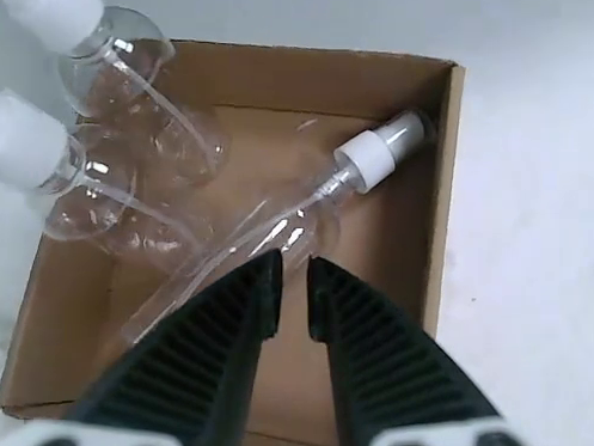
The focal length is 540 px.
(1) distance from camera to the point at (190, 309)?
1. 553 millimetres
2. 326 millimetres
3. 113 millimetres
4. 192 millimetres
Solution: 3. 113 millimetres
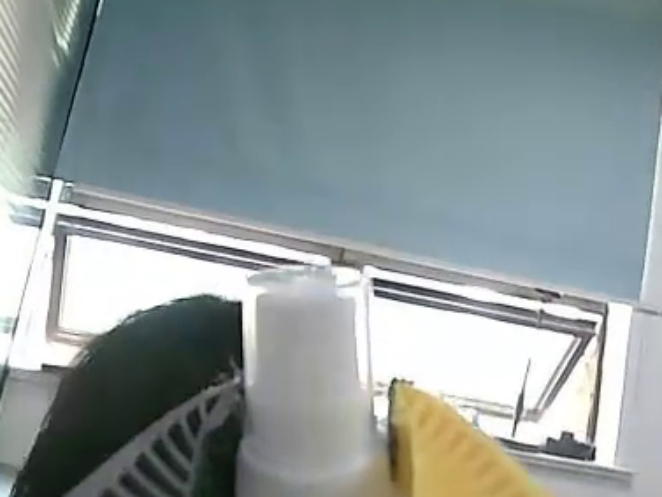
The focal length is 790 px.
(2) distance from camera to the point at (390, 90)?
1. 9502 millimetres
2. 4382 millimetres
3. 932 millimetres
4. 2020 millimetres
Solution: 4. 2020 millimetres
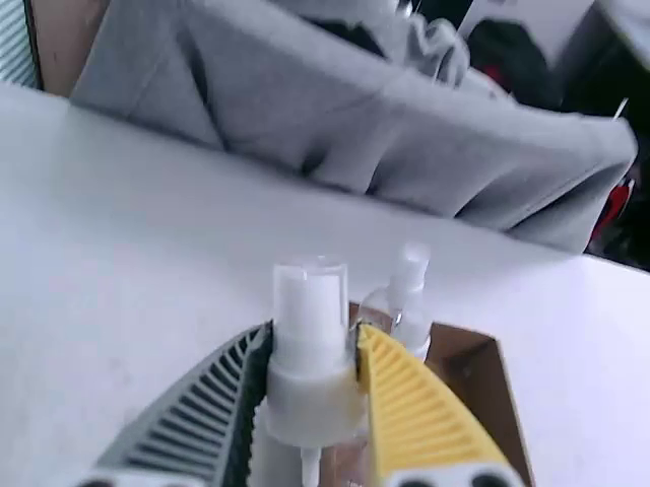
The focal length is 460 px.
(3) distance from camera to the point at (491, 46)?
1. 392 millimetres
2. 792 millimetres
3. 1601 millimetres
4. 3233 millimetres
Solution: 3. 1601 millimetres
